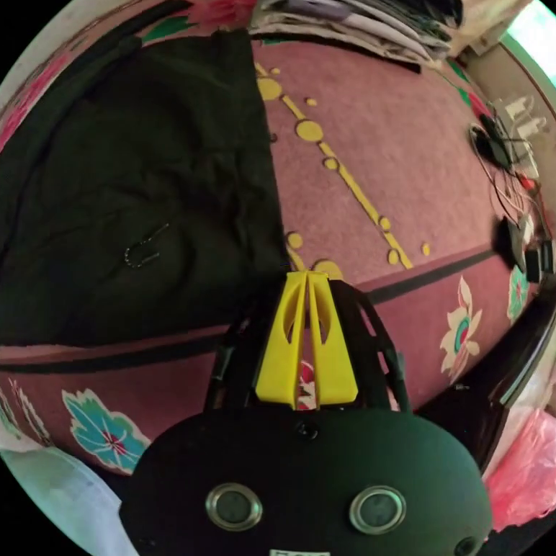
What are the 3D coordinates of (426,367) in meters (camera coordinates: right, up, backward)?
(0.251, -0.158, -0.267)

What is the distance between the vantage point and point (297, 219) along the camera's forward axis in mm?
237

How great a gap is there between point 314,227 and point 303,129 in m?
0.147

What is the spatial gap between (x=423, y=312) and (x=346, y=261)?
16.1 centimetres

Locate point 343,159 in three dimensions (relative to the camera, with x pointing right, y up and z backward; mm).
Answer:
(88, 166, -244)

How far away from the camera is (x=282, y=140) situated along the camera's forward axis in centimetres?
23.6

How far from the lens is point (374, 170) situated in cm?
24.9

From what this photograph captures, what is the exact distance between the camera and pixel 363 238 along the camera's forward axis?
0.806ft

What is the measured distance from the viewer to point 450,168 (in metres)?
0.269

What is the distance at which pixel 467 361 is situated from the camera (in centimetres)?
28.5

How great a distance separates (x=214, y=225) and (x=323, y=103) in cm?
25.9

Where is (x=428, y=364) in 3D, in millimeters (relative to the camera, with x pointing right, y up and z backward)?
(255, -153, -267)

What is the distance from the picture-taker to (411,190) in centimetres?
25.5

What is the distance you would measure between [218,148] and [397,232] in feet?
0.860

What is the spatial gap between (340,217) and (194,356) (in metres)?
0.244

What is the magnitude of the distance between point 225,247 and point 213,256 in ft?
0.054

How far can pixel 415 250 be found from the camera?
0.838 ft

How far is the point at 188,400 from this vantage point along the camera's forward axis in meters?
0.217
